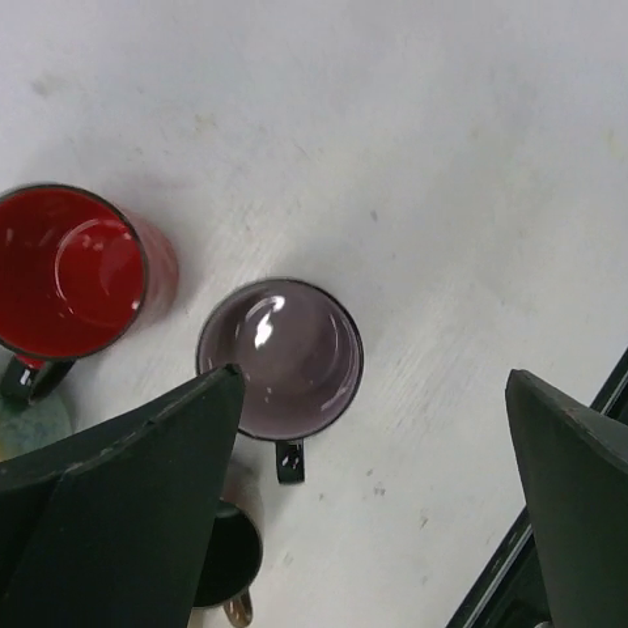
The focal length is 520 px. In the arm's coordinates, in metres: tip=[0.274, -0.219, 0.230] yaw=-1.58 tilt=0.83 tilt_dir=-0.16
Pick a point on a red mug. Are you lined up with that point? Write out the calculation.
Red mug: at (69, 267)
Spot straight below the gripper: (338, 323)
Gap right in the picture: about -0.169 m
Gap up in the picture: about 0.036 m
Picture right, in the arm's axes = (cos(yaw), sin(yaw)) = (cos(-1.58), sin(-1.58)) = (-0.009, -1.000)
Picture up, in the arm's axes = (-sin(yaw), cos(yaw)) = (1.000, -0.009)
Move = gap right * picture right + gap up * picture up = -0.169 * (-0.009, -1.000) + 0.036 * (1.000, -0.009) = (0.038, 0.169) m
Target = tip + move = (0.274, -0.219) + (0.038, 0.169) = (0.312, -0.050) m
Distance to move = sqrt(0.038^2 + 0.169^2) = 0.173 m
Lined up (within 0.02 m)? 0.173 >= 0.02, so no
